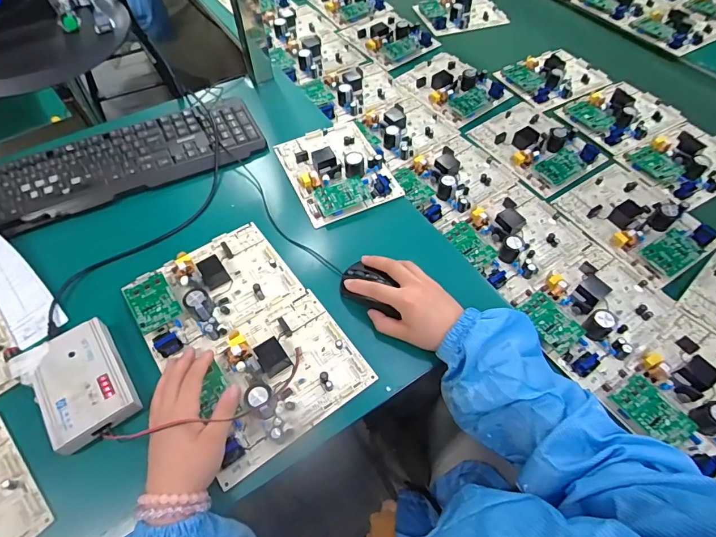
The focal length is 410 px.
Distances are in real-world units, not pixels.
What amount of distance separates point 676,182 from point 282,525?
109.3 centimetres

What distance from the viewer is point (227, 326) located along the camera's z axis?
492 millimetres

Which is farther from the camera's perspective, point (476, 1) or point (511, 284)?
point (476, 1)

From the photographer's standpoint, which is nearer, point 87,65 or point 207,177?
point 87,65

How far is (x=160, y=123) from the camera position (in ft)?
2.199

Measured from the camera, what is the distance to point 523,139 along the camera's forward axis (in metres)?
0.682

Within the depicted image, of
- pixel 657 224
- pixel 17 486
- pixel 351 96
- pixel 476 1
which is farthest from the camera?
pixel 476 1

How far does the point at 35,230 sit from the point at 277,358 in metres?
0.385

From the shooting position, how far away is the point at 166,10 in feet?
5.160

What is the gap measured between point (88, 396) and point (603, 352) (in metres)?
0.585

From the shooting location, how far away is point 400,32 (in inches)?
34.46

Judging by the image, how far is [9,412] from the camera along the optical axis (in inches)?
17.02

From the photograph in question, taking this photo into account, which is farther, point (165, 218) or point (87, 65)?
point (165, 218)

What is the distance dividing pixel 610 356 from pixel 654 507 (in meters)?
0.216

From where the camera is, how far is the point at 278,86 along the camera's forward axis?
0.780 metres

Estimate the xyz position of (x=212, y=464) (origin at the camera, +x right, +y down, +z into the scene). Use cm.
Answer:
(-13.6, 18.3, 38.2)

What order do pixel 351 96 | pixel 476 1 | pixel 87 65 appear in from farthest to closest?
pixel 476 1
pixel 351 96
pixel 87 65

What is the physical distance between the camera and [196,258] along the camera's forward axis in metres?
0.548

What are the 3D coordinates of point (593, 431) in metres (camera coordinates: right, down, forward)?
(0.227, 0.157, 0.398)

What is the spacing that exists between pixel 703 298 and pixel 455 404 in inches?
14.81

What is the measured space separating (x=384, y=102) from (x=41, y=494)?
2.428ft

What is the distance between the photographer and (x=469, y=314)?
452 millimetres

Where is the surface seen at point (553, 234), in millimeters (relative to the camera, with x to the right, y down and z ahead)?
(278, -49, 588)
